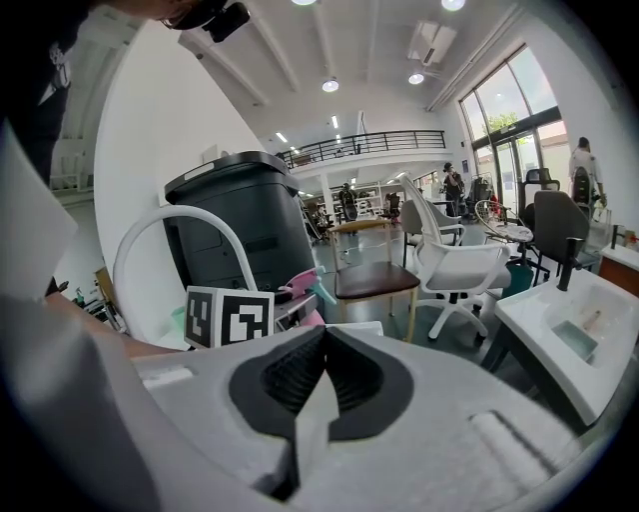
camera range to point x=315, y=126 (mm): 4657
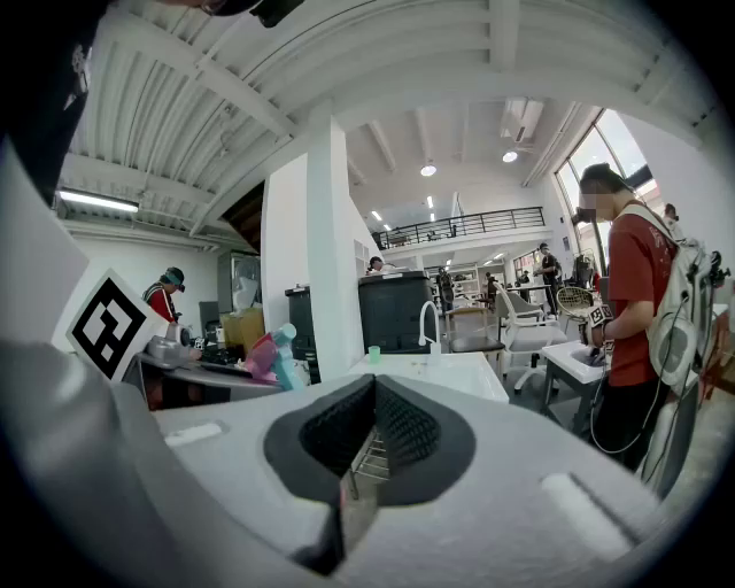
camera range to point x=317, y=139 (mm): 1037
